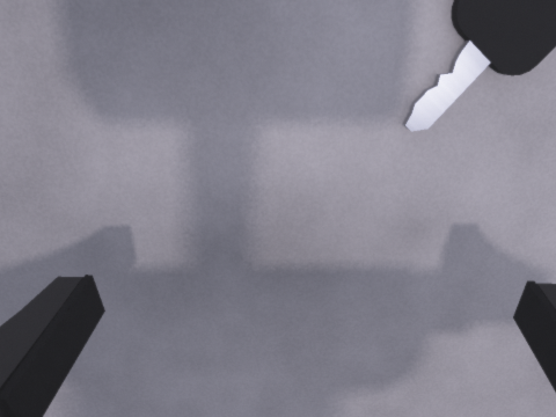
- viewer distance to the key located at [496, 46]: 3.4 inches.
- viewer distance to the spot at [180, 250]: 4.4 inches.
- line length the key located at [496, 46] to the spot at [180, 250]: 3.7 inches.
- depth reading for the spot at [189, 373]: 5.1 inches.
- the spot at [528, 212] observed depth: 4.2 inches.
